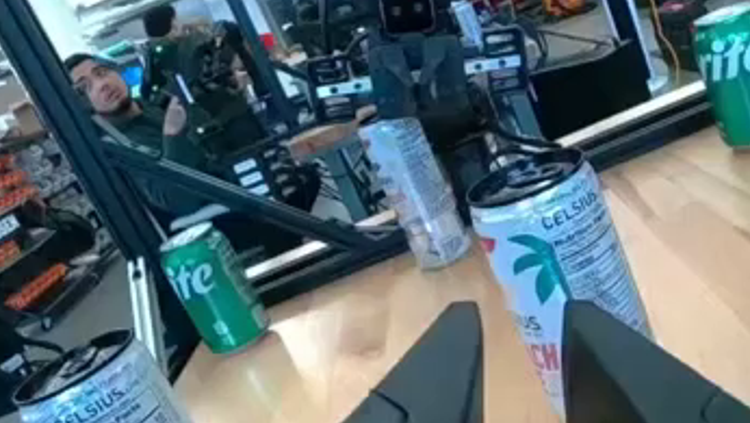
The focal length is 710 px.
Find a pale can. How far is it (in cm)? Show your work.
Pixel: (408, 172)
Opposite edges: (386, 120), (449, 263)
Apparent size = sqrt((449 - 386)^2 + (263 - 120)^2) = 156 px
Actual size ≈ 14.9 cm
Distance = focal length * actual size / apparent size = 710 * 14.9 / 156 = 67.8 cm
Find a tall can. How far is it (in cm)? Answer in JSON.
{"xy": [746, 87], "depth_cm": 61.7}
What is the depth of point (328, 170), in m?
2.112
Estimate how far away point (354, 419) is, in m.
0.069
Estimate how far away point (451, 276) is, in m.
0.648
